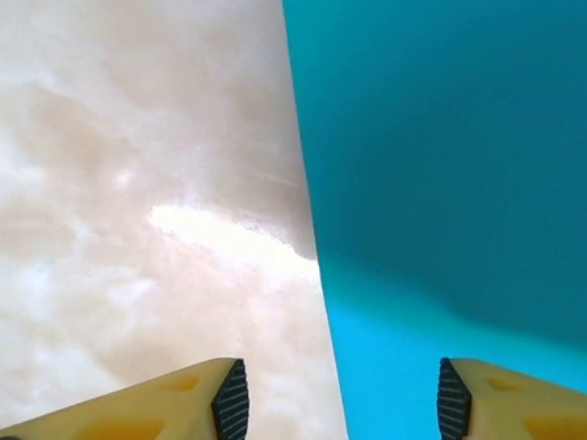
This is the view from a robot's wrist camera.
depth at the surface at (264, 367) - 0.138 m.
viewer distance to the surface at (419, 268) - 0.113 m.
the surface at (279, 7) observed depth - 0.105 m.
